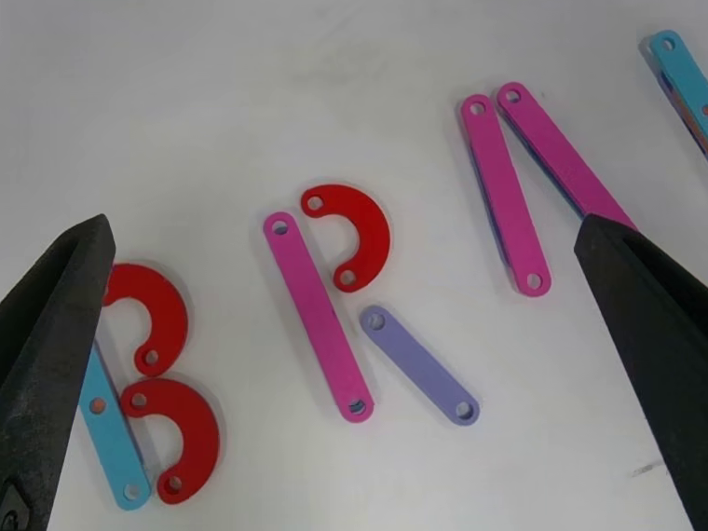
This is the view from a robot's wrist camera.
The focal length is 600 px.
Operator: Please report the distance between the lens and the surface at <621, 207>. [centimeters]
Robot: around 38.8 cm
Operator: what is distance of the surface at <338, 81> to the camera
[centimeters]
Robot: around 39.0 cm
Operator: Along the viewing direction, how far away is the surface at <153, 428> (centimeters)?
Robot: around 33.6 cm
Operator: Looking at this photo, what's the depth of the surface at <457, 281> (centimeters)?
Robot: around 37.0 cm
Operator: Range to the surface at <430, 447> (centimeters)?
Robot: around 34.9 cm
